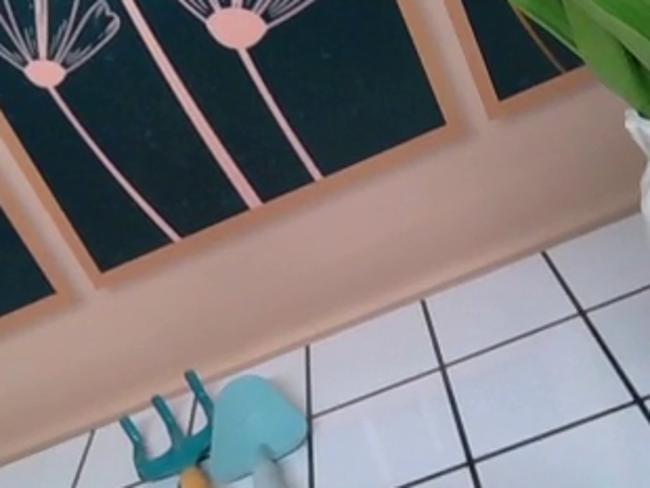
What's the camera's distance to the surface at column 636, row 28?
Approximately 30.1 centimeters.

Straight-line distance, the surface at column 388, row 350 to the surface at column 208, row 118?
Approximately 22.4 centimeters.

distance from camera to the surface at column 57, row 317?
Approximately 70.0 centimeters.

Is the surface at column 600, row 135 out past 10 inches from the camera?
Yes.

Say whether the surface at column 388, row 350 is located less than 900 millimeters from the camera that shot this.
Yes.

